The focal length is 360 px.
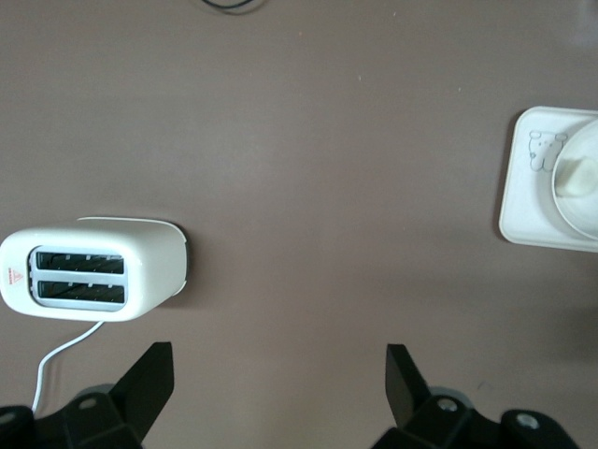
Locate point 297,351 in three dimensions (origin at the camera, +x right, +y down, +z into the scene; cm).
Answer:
(-0.8, 22.4, 66.2)

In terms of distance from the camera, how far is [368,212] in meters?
0.624

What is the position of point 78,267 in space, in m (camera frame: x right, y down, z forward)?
(-0.328, 0.057, 0.529)

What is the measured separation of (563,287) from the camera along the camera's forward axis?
2.020 ft

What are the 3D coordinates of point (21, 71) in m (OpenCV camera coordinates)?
(-0.497, -0.278, 0.636)

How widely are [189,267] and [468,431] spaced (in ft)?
2.015

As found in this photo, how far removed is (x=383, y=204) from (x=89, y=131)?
0.536m

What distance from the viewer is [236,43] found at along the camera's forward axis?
607 mm

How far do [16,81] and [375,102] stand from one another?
0.633m

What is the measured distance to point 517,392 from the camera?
0.642 metres

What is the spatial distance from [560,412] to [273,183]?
0.651 meters

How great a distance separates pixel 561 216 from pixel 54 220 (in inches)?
35.10

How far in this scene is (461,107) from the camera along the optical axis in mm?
594

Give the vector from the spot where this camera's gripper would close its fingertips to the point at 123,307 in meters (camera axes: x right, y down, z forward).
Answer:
(-0.242, 0.049, 0.345)

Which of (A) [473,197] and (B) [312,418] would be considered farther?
(B) [312,418]

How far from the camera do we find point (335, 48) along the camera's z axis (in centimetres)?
59.7

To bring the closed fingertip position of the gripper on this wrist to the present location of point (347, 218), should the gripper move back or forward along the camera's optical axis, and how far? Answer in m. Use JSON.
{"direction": "forward", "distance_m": 0.464}

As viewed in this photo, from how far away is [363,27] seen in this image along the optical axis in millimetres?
590

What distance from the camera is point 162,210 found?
2.127 ft

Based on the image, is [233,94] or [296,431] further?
[296,431]

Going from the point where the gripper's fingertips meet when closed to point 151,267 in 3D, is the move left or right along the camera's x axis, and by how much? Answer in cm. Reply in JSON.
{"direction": "left", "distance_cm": 20.7}

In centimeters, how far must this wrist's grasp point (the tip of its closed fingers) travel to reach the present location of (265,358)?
53.7

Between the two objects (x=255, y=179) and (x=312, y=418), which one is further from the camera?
(x=312, y=418)

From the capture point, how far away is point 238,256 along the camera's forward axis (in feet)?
2.129

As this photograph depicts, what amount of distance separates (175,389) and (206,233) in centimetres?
30.9
